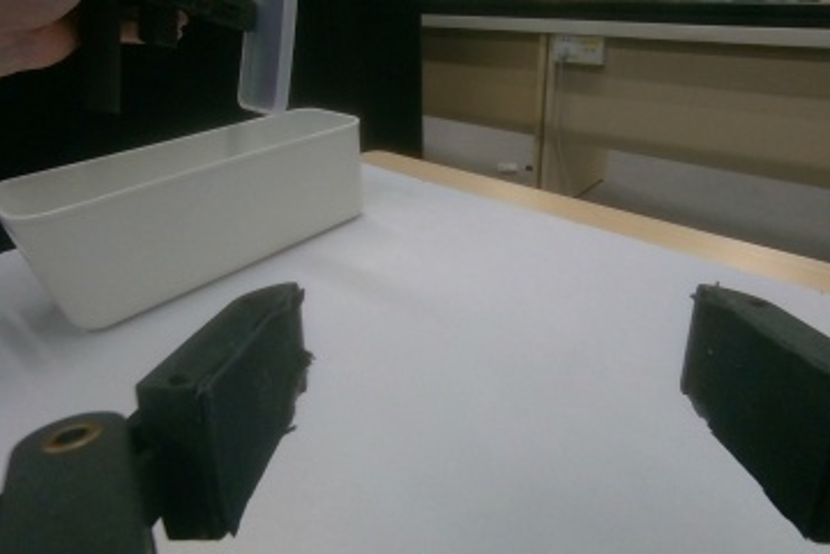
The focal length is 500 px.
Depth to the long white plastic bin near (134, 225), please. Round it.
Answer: ~34 cm
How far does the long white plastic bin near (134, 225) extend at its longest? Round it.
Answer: ~25 cm
